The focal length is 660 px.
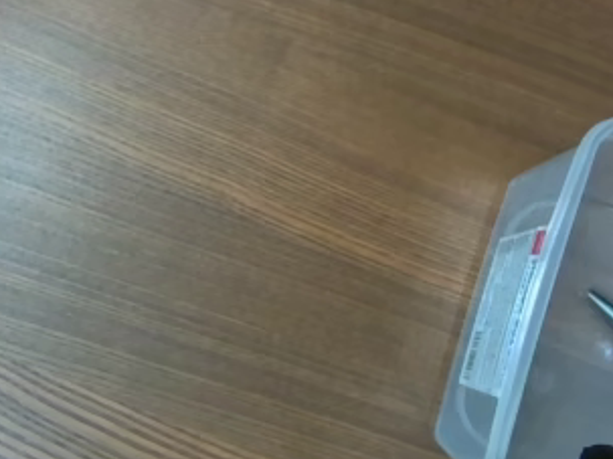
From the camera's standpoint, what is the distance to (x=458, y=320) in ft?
1.232

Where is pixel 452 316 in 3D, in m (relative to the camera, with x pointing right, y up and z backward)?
(0.081, -0.049, -0.375)

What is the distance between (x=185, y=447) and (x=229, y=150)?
0.164 meters

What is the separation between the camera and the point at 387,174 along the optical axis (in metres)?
0.376

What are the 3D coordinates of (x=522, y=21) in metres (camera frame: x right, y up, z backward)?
(0.127, 0.123, -0.396)

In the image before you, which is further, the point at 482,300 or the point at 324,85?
the point at 324,85

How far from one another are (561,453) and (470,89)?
21.4 centimetres

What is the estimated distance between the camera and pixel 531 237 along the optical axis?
0.303 metres

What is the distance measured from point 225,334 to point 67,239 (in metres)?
0.100

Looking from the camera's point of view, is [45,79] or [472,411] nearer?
[472,411]

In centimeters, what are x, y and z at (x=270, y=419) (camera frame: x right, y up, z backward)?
(-2.0, -10.4, -35.5)

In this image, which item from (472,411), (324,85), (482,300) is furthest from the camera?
(324,85)

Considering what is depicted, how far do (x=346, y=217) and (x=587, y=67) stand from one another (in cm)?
17.2

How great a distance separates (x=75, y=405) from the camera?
13.44 inches

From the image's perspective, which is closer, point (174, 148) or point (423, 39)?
point (174, 148)

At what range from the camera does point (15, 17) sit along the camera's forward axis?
13.90 inches

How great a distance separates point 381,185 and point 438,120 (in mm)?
51

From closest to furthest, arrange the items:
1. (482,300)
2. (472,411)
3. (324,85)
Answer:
1. (472,411)
2. (482,300)
3. (324,85)

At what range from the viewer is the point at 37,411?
338mm

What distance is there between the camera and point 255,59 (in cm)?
37.0

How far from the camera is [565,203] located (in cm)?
28.2

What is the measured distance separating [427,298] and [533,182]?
0.285 feet

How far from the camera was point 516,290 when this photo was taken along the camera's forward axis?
0.296 metres
